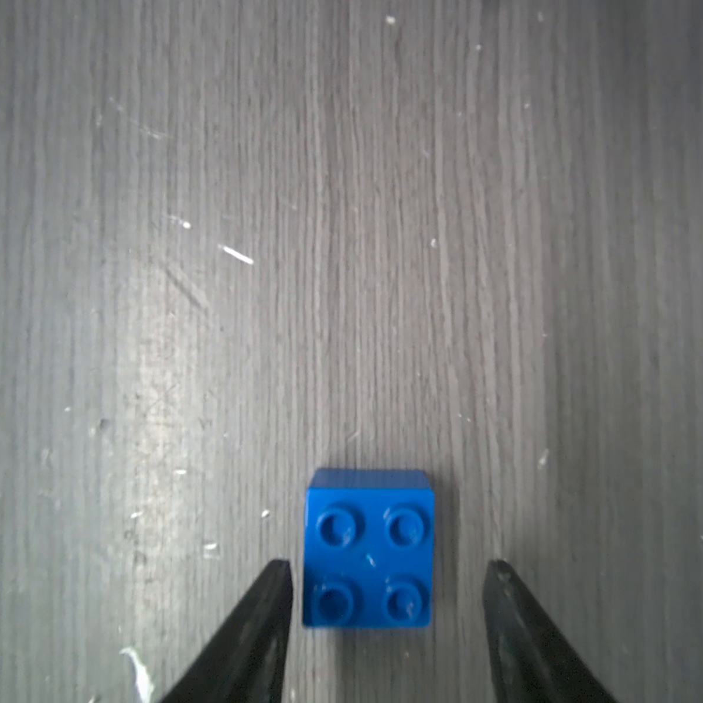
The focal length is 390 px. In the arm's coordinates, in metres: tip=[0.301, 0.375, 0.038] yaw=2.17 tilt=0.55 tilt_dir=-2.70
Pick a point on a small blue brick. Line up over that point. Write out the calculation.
Small blue brick: at (368, 547)
Spot straight below the gripper: (402, 579)
Offset right in the image ≈ -0.009 m
Offset up in the image ≈ 0.008 m
Image right, in the arm's axes = (cos(yaw), sin(yaw)) = (cos(2.17), sin(2.17)) = (-0.564, 0.826)
Image up, in the arm's axes = (-sin(yaw), cos(yaw)) = (-0.826, -0.564)
Move = offset right × image right + offset up × image up = -0.009 × (-0.564, 0.826) + 0.008 × (-0.826, -0.564) = (-0.002, -0.012) m
Target = tip + move = (0.301, 0.375) + (-0.002, -0.012) = (0.299, 0.363) m
Distance to move = √((-0.002)² + (-0.012)²) = 0.012 m
Lined up already (within 0.02 m)? 0.012 < 0.02, so yes
